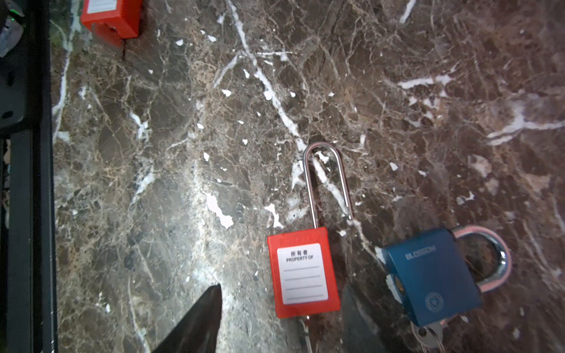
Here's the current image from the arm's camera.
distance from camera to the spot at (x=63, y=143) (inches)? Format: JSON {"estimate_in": 7.0}
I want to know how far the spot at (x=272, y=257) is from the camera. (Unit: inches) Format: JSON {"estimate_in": 5.0}
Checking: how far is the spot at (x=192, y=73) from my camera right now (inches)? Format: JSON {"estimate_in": 7.0}
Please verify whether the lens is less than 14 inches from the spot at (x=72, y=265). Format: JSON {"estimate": true}
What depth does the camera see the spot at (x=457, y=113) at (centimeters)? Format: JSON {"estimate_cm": 15.0}
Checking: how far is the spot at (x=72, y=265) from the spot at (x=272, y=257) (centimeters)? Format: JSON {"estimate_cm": 16.4}
